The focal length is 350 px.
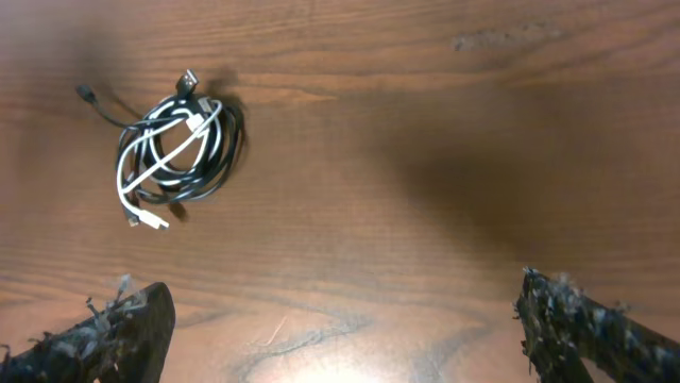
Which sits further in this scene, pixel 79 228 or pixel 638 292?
pixel 79 228

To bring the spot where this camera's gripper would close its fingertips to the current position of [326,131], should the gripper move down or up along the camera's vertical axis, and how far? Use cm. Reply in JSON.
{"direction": "up", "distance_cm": 8.5}

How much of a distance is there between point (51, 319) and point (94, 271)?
0.184 ft

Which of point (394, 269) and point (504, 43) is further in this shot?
point (504, 43)

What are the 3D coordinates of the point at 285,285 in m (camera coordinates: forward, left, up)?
(0.269, 0.040, -0.075)

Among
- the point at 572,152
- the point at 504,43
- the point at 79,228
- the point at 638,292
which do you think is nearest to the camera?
the point at 638,292

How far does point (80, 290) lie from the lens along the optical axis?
0.308 meters

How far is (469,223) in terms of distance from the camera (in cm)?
25.2

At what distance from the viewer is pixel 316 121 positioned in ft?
0.981

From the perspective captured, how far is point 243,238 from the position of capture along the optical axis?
287mm

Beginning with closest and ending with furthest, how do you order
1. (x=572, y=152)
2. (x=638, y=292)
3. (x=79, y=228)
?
(x=638, y=292)
(x=572, y=152)
(x=79, y=228)

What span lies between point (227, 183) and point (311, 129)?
0.088m

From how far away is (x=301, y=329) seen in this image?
0.850ft

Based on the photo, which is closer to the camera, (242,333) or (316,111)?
(242,333)

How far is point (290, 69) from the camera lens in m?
0.318

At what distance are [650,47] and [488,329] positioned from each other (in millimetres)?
240

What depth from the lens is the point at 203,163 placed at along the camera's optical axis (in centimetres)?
29.4

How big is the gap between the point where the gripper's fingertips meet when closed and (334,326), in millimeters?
172

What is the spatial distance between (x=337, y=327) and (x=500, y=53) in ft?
0.824

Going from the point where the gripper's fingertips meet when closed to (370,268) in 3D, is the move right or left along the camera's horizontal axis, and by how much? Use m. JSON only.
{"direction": "right", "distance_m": 0.025}

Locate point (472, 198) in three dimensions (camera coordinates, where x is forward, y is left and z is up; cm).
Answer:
(25.6, -10.1, -0.6)

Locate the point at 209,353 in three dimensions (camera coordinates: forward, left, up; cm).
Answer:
(26.9, 10.0, -12.8)

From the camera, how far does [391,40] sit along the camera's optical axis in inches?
11.92

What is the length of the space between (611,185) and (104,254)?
1.360 feet

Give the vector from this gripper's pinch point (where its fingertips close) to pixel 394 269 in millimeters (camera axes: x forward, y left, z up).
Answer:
(160, -43, -24)

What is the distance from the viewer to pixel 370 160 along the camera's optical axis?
0.280m

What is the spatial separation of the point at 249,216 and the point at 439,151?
16.4 cm
